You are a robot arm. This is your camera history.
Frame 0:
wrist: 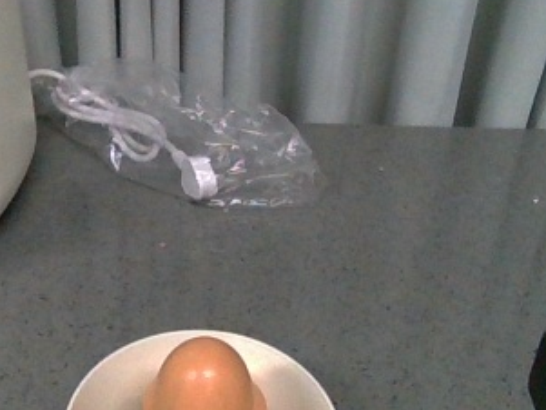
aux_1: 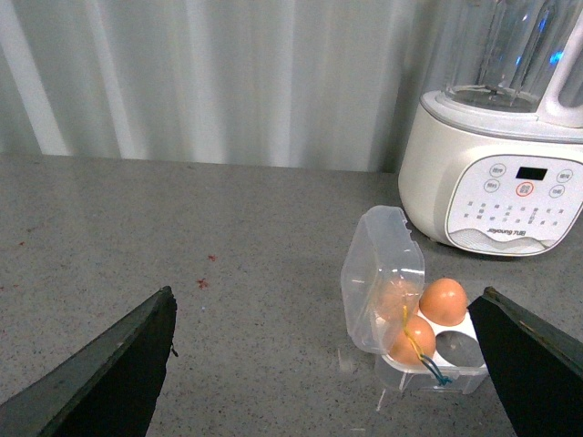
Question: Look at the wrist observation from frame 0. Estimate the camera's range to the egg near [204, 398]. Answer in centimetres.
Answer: approx. 29.3cm

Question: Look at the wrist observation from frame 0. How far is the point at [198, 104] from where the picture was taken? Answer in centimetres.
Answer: approx. 60.8cm

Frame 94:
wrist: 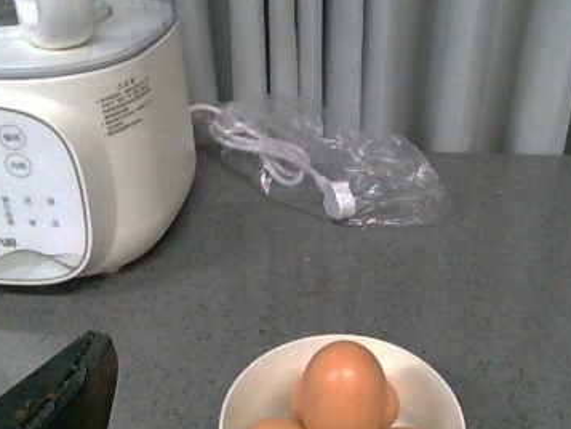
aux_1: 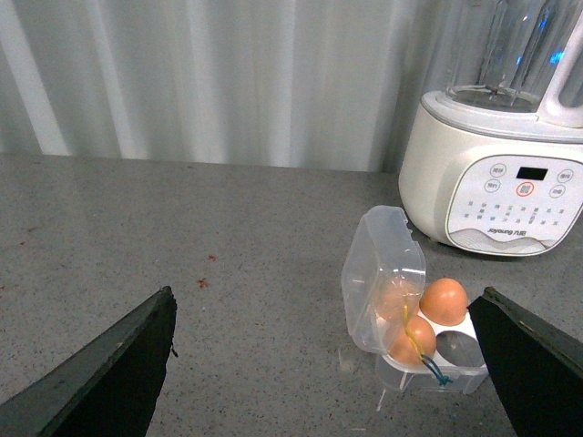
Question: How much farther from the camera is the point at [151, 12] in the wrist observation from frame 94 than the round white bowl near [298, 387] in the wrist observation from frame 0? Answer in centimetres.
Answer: 13.8cm

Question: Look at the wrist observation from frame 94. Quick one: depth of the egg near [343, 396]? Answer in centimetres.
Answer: approx. 29.1cm

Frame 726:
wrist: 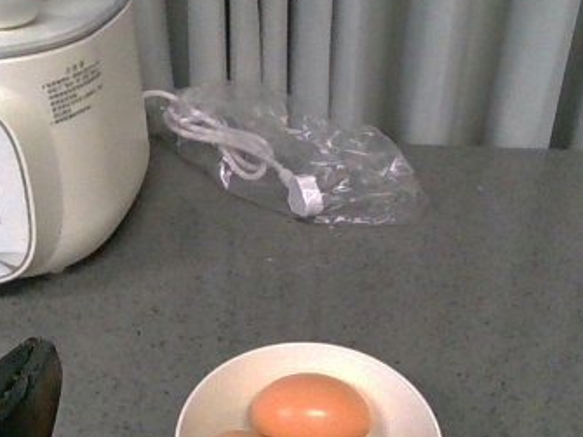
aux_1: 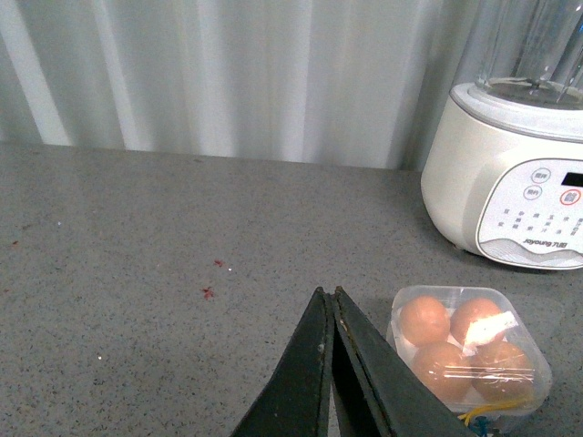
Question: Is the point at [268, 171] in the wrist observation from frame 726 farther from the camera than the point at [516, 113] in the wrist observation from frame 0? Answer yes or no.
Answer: no

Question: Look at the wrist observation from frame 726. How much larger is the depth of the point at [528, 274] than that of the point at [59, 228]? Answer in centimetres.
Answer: approx. 6.6cm

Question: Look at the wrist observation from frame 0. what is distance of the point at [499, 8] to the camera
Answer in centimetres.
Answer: approx. 67.6cm

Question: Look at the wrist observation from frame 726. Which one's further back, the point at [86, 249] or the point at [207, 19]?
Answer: the point at [207, 19]

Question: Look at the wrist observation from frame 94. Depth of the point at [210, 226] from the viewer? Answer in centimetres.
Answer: approx. 55.0cm

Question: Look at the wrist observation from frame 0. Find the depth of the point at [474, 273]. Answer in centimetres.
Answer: approx. 50.6cm

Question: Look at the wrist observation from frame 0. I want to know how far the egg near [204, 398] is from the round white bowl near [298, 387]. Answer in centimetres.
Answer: approx. 6.5cm

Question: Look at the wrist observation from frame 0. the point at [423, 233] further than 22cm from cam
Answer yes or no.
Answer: yes

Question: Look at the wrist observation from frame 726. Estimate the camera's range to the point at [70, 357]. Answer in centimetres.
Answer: approx. 41.3cm

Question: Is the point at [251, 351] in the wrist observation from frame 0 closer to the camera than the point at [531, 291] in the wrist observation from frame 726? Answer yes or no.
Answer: yes

